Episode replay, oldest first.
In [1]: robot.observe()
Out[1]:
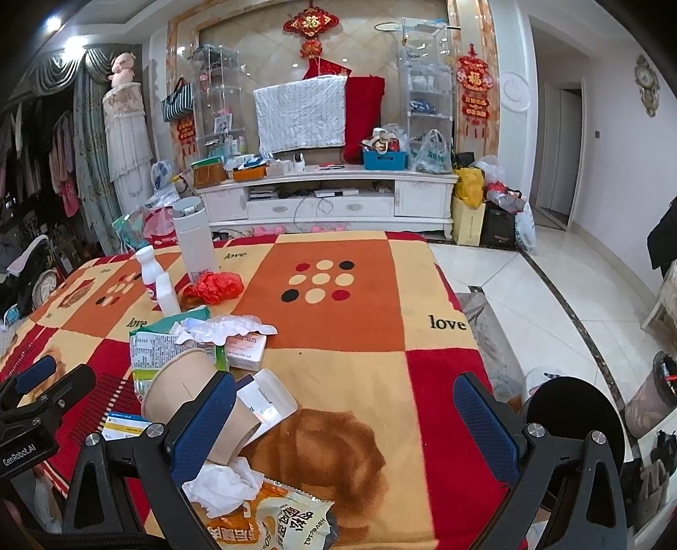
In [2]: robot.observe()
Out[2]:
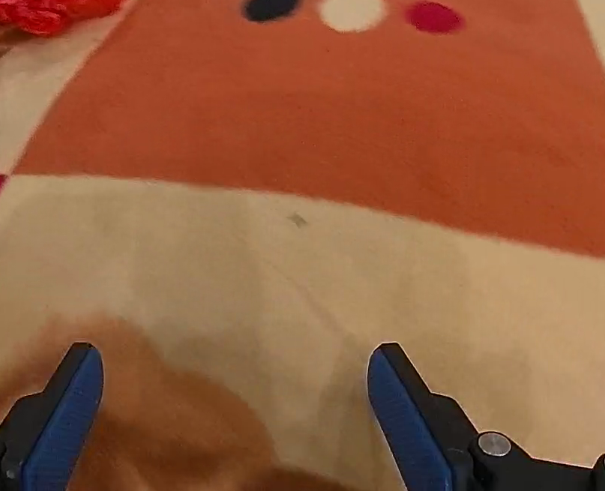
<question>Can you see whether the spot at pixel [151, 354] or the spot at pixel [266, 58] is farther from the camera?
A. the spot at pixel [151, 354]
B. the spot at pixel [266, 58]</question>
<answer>B</answer>
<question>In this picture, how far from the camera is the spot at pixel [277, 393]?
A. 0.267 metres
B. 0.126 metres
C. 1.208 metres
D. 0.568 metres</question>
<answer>B</answer>
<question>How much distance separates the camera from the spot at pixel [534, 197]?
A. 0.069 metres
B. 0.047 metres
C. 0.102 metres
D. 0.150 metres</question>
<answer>D</answer>
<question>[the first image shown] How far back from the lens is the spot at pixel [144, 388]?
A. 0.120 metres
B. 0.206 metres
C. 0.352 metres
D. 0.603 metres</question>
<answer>B</answer>
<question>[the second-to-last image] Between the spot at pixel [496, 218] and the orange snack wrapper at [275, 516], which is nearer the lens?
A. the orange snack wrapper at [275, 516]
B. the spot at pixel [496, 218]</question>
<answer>A</answer>
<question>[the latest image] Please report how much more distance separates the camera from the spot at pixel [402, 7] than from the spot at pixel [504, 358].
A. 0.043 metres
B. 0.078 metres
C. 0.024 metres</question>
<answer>B</answer>
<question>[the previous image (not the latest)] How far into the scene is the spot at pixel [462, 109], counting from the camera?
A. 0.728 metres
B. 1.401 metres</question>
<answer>B</answer>
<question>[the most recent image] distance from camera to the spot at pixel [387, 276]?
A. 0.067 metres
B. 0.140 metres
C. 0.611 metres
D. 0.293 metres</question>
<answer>B</answer>
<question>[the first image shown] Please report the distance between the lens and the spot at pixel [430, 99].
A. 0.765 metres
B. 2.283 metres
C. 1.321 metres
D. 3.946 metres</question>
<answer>C</answer>
